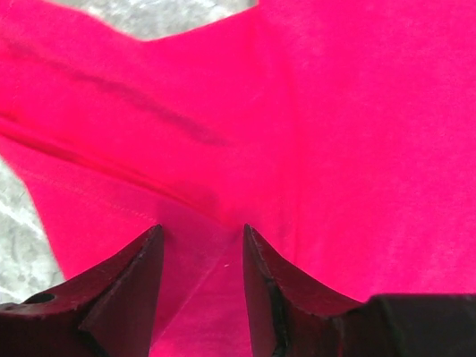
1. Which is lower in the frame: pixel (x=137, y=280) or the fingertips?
In the frame, pixel (x=137, y=280) appears lower than the fingertips.
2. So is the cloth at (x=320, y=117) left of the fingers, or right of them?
Right, judging by the image.
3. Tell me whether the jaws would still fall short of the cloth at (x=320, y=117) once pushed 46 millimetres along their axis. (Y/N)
N
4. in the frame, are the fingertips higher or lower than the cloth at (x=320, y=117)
In the frame, the fingertips appear lower than the cloth at (x=320, y=117).
